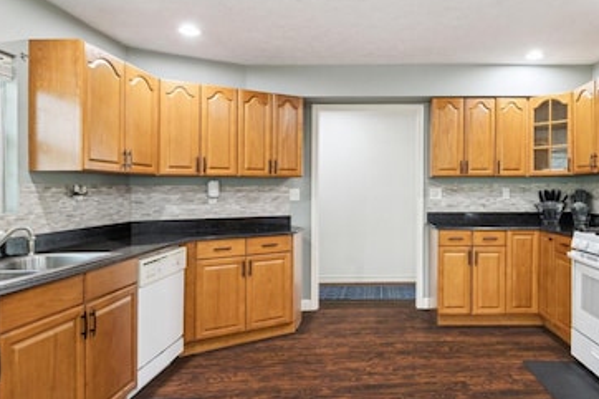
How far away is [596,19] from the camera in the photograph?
268cm

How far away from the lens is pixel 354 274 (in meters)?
5.86

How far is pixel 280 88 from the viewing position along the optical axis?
167 inches

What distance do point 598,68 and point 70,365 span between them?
15.1ft

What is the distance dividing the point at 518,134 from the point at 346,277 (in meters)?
3.03

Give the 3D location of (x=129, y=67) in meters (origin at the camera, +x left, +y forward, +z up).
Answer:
(1.17, 3.33, 0.95)

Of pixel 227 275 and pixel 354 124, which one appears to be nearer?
pixel 227 275

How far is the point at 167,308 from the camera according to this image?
3121mm

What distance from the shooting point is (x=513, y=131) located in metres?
3.84

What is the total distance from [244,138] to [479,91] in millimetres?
2295

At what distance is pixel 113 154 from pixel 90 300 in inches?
46.0

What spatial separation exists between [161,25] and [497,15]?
244cm

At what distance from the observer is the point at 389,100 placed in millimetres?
4253

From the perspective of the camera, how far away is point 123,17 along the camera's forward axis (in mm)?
3286

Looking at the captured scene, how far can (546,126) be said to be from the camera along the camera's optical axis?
371cm

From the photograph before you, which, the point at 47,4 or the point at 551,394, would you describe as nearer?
the point at 551,394

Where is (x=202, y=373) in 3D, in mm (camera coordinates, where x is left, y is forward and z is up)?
(623, 3101, -1189)

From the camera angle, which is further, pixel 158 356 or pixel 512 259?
pixel 512 259

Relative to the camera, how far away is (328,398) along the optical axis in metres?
2.57

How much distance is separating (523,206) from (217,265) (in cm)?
303

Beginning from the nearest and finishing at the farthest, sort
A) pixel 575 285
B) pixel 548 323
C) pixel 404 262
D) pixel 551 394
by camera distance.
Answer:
pixel 551 394 < pixel 575 285 < pixel 548 323 < pixel 404 262

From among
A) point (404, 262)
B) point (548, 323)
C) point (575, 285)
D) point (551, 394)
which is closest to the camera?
point (551, 394)

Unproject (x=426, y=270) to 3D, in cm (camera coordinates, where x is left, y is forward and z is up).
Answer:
(-136, 434, -75)
